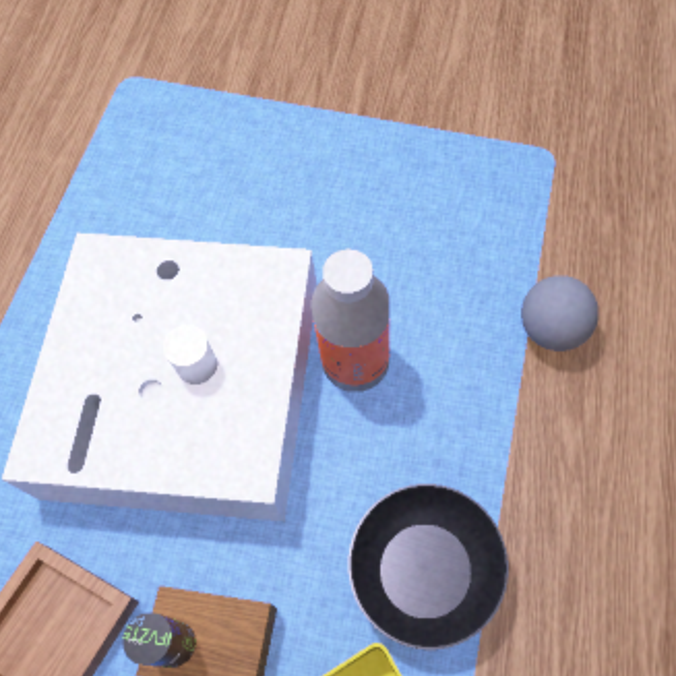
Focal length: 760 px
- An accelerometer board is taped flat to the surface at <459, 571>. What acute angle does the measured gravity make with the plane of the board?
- 89°
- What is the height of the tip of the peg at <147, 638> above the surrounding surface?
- 0.06 meters
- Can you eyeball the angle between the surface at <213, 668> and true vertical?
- 90°
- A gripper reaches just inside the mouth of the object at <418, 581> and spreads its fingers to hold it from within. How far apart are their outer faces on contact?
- 0.10 meters
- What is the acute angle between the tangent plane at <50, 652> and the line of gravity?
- 90°
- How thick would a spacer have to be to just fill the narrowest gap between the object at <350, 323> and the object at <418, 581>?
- 0.09 meters
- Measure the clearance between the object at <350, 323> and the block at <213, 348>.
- 0.01 meters
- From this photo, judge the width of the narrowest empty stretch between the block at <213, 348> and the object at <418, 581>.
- 0.05 meters
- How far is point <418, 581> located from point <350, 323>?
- 0.18 meters
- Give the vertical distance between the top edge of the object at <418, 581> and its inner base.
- 0.03 meters
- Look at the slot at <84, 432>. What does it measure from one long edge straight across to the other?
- 0.01 meters
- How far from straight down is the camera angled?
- 25°
